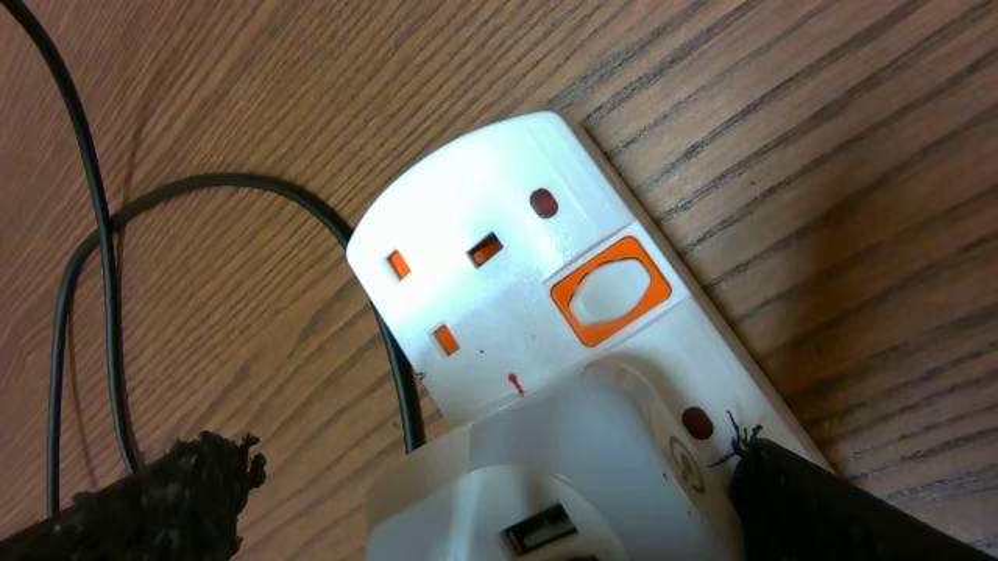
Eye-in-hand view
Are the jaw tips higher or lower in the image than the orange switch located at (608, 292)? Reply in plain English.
The jaw tips are lower in the image.
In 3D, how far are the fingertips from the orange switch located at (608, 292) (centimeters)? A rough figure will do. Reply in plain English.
Distance from the fingertips to the orange switch located at (608, 292): 4 centimetres.
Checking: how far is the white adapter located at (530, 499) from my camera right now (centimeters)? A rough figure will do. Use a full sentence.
The estimated depth of the white adapter located at (530, 499) from the camera is 8 centimetres.
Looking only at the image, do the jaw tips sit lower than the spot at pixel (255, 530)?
No.
